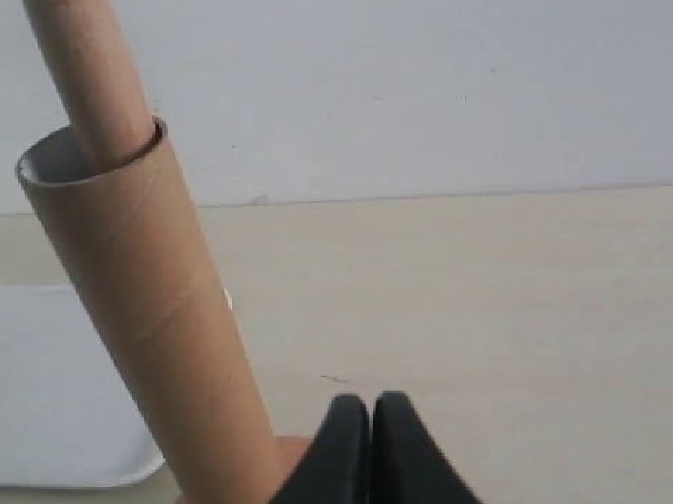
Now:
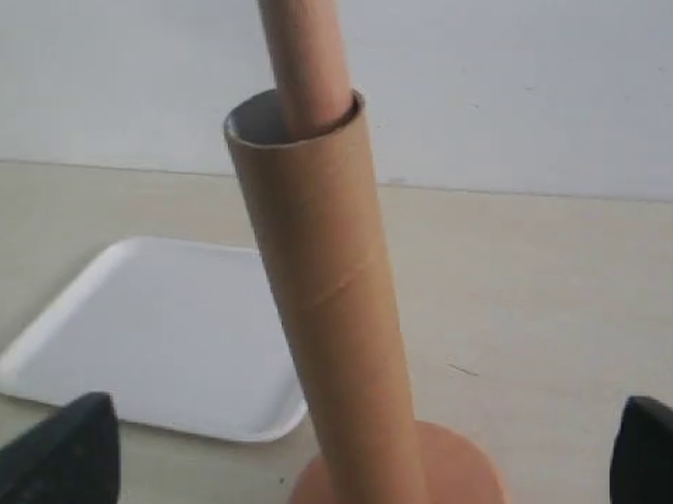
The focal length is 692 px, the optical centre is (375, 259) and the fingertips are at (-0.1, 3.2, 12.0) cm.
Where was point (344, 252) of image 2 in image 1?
[164, 280]
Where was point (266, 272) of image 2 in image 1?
[88, 312]
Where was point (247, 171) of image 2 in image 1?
[44, 211]
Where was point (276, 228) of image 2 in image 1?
[85, 266]
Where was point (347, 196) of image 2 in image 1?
[159, 225]
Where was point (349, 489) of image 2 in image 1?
out of view
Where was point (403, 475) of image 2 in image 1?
[264, 495]
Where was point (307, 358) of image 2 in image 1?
[145, 393]
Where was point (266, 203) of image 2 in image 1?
[71, 242]
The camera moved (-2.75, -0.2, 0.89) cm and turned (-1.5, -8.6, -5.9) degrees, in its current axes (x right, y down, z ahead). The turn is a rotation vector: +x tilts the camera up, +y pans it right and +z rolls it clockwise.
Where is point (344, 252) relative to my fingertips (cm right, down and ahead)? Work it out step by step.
Same point in image 1: (164, 280)
Lens distortion: small
Without the rotation = (164, 280) rotated by (1.5, 8.6, 5.9) degrees = (273, 246)
Disparity in x = 273 − 344 = -71 px
Pixels from centre = 273 − 375 = -102 px
Depth = (focal length × move right − pixels from centre × move ahead) / disparity = (692 × (-2.75) − (-102) × 0.89) / (-71) = (-1903 − (-90.78)) / (-71) = -1812.22 / (-71) = 25.5 cm
Right of the camera = (x − centre x) × depth / focal length = (344 − 375) × 25.5 / 692 = -1.1 cm
Down from the camera = (y − centre y) × depth / focal length = (252 − 259) × 25.5 / 692 = -0.3 cm
Offset = (right, down, depth) − fingertips = (-1.1, -0.3, 25.5) − (-0.1, 3.2, 12.0) = (-1.0, -3.5, 13.5) cm
Would closing now pinch that exact spot? no
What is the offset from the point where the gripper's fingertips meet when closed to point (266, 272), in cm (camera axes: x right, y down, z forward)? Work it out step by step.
Same point in image 1: (88, 312)
Lens distortion: small
Without the rotation = (88, 312) rotated by (1.5, 8.6, 5.9) degrees = (201, 269)
Disparity in x = 201 − 266 = -65 px
Pixels from centre = 201 − 375 = -174 px
Depth = (focal length × move right − pixels from centre × move ahead) / disparity = (692 × (-2.75) − (-174) × 0.89) / (-65) = (-1903 − (-154.86)) / (-65) = -1748.14 / (-65) = 26.9 cm
Right of the camera = (x − centre x) × depth / focal length = (266 − 375) × 26.9 / 692 = -4.2 cm
Down from the camera = (y − centre y) × depth / focal length = (272 − 259) × 26.9 / 692 = 0.5 cm
Offset = (right, down, depth) − fingertips = (-4.2, 0.5, 26.9) − (-0.1, 3.2, 12.0) = (-4.1, -2.7, 14.9) cm
Would closing now pinch that exact spot? no
